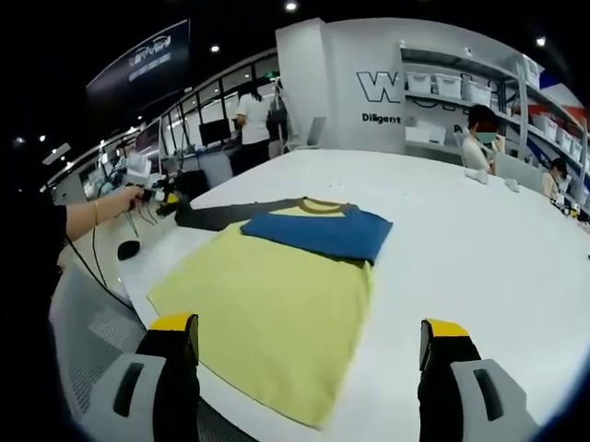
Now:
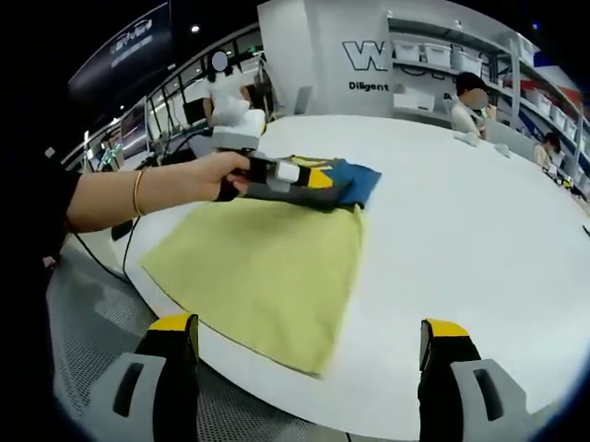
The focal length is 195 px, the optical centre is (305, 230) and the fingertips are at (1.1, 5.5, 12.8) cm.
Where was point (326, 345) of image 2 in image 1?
[328, 400]
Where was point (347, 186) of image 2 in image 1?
[357, 237]
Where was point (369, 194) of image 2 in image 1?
[379, 248]
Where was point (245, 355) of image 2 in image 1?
[248, 403]
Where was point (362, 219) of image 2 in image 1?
[371, 277]
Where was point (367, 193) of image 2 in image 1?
[377, 246]
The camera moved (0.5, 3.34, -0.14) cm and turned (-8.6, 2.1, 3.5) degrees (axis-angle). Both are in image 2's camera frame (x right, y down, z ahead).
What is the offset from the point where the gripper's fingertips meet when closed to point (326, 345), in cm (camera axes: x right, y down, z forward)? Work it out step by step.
Match in image 1: (328, 400)
Lens distortion: too large to triangulate
Depth by eye ≈ 16.4 cm
Right of the camera ≈ 2.0 cm
Down from the camera ≈ 11.0 cm
Offset = (right, down, depth) - fingertips = (2.0, 11.0, 16.4) - (1.1, 5.5, 12.8) = (0.9, 5.5, 3.6) cm
Would closing now pinch that exact spot? no
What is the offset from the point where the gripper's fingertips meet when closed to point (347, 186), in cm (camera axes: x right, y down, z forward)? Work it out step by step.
Match in image 1: (357, 237)
Lens distortion: too large to triangulate
Depth by eye ≈ 34.8 cm
Right of the camera ≈ 7.6 cm
Down from the camera ≈ -8.2 cm
Offset = (right, down, depth) - fingertips = (7.6, -8.2, 34.8) - (1.1, 5.5, 12.8) = (6.5, -13.7, 22.0) cm
Would closing now pinch that exact spot? no
